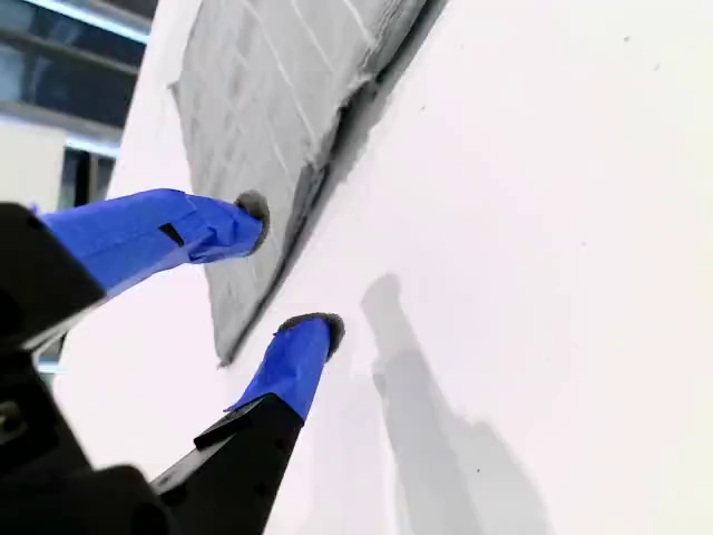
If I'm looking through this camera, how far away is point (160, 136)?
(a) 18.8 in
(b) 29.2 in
(a)
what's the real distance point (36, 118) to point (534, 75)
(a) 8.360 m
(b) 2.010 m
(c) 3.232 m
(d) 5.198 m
(b)
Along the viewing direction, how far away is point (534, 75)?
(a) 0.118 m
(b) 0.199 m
(a)
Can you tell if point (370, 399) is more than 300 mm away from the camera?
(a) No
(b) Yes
(a)
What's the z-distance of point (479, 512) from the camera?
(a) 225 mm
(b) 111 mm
(b)
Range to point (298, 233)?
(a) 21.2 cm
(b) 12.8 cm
(a)
